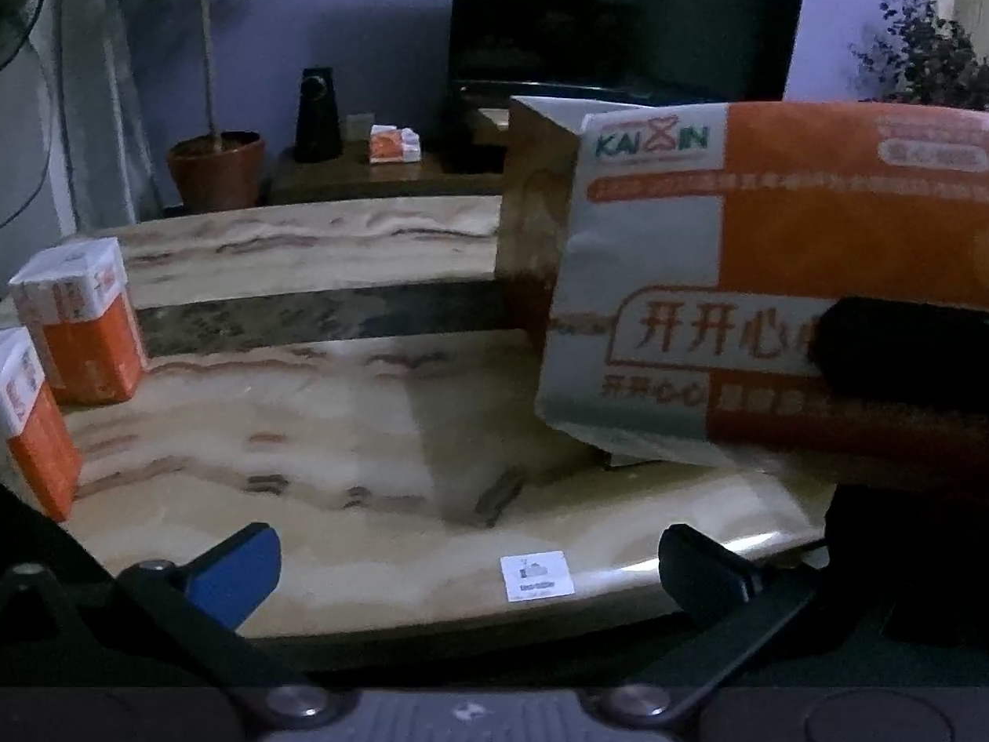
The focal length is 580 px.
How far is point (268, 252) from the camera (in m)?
0.69
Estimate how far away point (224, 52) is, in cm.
133.2
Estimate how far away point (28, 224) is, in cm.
107.2
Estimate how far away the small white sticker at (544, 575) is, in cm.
37.5
